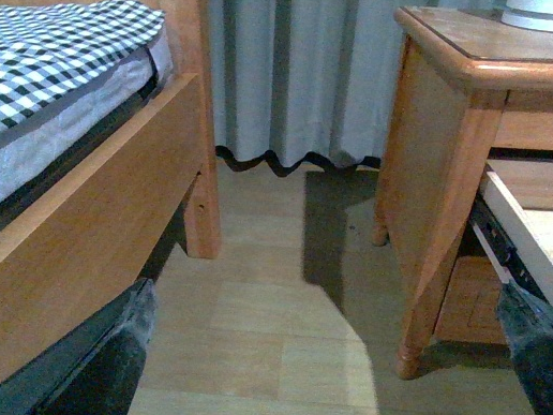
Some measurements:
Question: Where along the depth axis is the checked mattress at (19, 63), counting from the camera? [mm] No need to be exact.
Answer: Approx. 353 mm

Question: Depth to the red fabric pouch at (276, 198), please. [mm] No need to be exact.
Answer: Not in frame

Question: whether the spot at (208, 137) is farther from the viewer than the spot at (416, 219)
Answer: Yes

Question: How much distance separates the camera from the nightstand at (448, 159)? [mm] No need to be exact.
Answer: Approx. 470 mm

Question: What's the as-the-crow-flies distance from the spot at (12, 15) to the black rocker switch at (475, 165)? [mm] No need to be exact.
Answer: Not in the image

